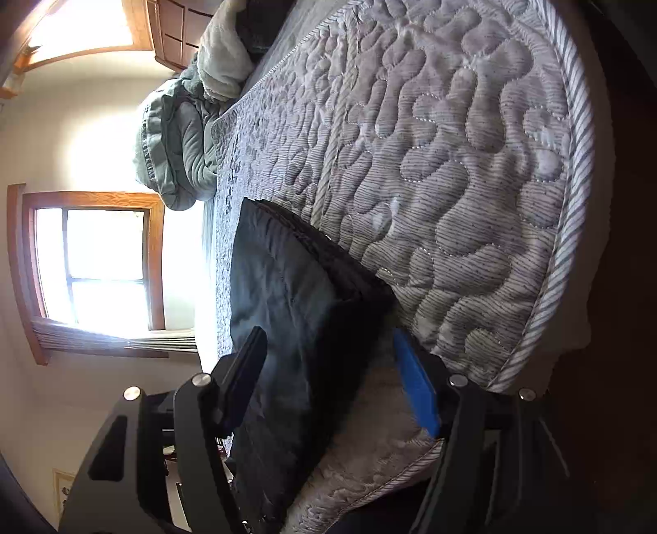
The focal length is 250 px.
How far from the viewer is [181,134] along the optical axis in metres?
0.76

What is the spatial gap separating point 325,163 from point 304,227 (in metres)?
0.06

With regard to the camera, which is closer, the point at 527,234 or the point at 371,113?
the point at 527,234

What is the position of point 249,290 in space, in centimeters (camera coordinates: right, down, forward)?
(-7.3, 2.0, 22.1)

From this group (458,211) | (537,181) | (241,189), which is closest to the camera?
(537,181)

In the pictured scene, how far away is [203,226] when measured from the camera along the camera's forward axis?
1.40m

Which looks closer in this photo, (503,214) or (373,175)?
(503,214)

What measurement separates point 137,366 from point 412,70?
122.68 inches

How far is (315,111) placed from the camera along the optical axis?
194mm

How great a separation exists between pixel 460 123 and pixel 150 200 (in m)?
2.32

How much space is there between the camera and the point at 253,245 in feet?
0.73

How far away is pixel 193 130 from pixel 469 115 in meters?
1.00

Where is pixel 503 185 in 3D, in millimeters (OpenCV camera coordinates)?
(71, -34, 81)

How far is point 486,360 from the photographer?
9.0 centimetres

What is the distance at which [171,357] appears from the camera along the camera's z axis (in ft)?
7.29

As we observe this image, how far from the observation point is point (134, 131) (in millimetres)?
657

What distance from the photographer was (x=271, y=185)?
0.27m

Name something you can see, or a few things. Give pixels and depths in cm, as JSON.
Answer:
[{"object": "pants", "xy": [296, 321], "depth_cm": 14.1}]
